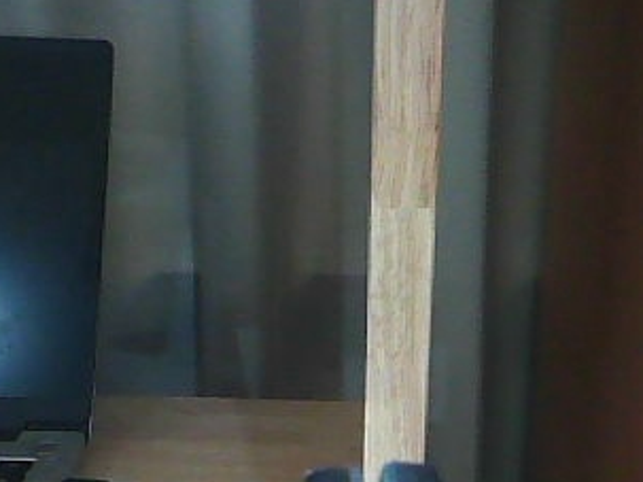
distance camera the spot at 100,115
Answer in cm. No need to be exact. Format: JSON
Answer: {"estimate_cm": 58}
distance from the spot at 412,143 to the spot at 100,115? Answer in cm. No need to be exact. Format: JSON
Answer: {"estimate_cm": 34}
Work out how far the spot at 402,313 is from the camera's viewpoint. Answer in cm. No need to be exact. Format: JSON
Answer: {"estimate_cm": 29}
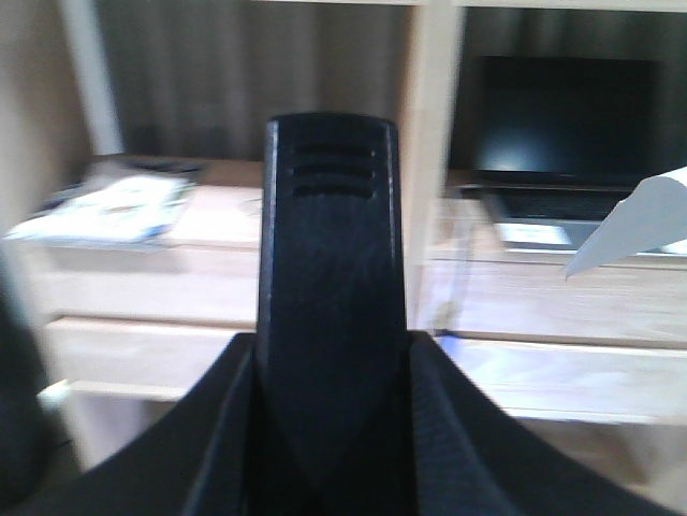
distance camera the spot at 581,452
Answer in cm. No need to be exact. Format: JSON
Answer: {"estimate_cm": 114}
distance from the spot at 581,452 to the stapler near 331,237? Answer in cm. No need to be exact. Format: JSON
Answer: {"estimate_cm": 124}
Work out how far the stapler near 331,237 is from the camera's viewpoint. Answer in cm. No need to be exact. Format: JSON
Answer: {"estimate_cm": 11}
